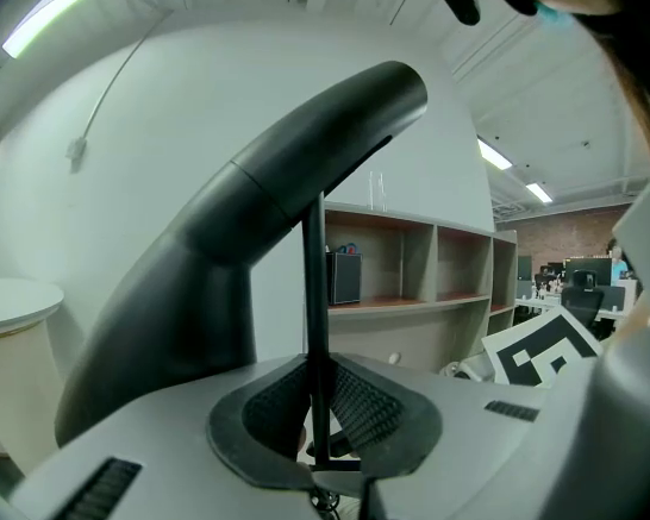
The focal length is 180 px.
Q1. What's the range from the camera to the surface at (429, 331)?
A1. I'd say 23.2 inches.

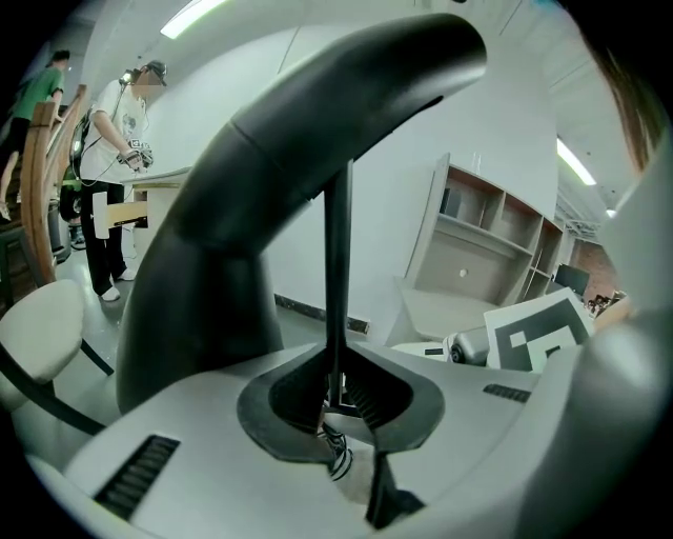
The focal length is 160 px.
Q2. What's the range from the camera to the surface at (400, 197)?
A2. I'd say 28.0 inches.

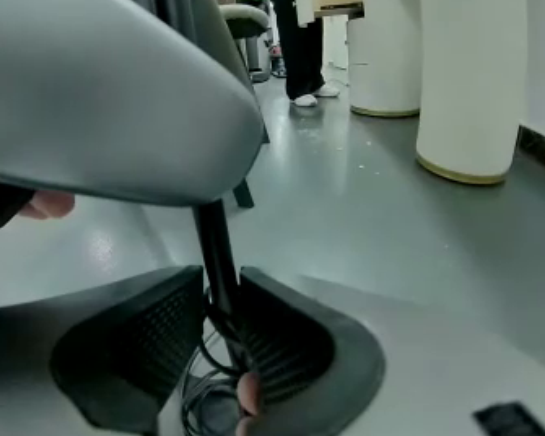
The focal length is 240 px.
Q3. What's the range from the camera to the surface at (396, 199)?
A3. I'd say 22.8 inches.

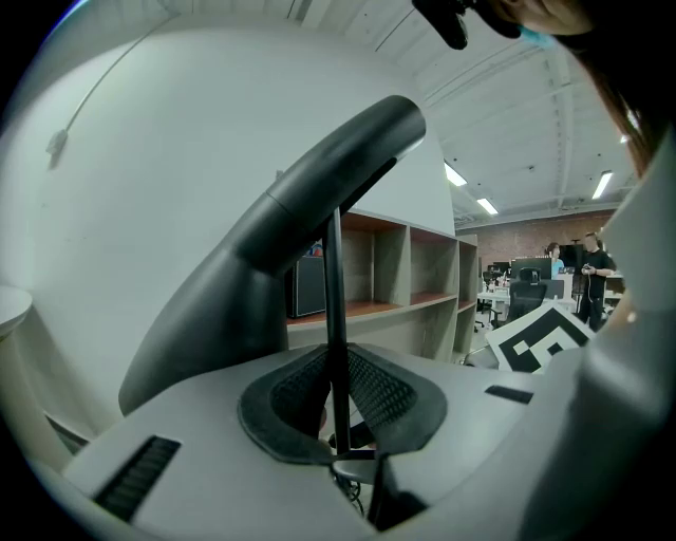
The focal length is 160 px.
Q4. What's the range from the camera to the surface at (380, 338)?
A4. I'd say 20.4 inches.

